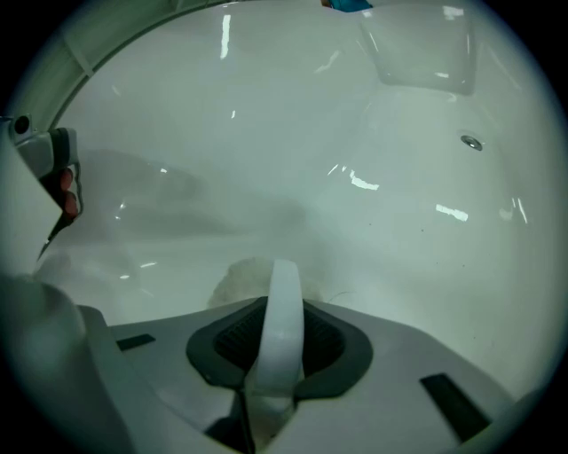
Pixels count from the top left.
Prompt: Could you estimate how far the spot at column 190, row 216 is from the camera?
A. 0.108 m
B. 0.539 m
C. 0.184 m
D. 0.315 m
Response: C.

Prompt: Give the depth of the spot at column 400, row 213 relative to the camera.
A. 0.054 m
B. 0.458 m
C. 0.225 m
D. 0.111 m
Response: C.

Prompt: Kindly provide the distance between the spot at column 397, row 216 and the spot at column 400, row 213.
Response: 0.013 m

Prompt: Looking at this photo, what's the depth of the spot at column 356, row 166?
A. 0.512 m
B. 1.014 m
C. 2.008 m
D. 0.259 m
Response: D.

Prompt: Work out how far the spot at column 340, row 168 is from the camera's viewpoint.
A. 0.122 m
B. 0.257 m
Response: B.

